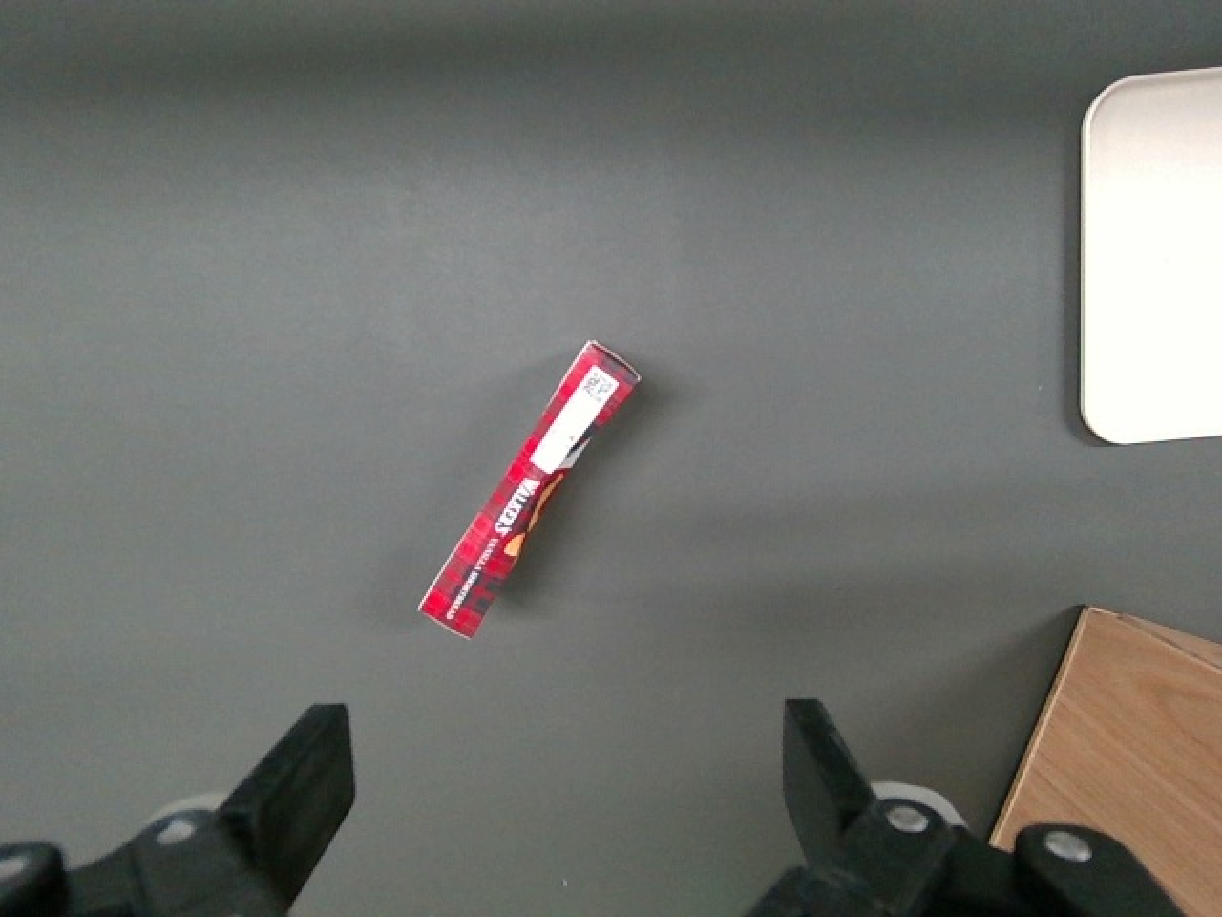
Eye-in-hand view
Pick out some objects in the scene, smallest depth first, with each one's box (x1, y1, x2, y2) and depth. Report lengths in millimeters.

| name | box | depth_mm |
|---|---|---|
| red plaid box | [420, 342, 640, 638] | 482 |
| brown wooden box | [991, 608, 1222, 917] | 514 |
| white plastic tray | [1081, 67, 1222, 443] | 541 |

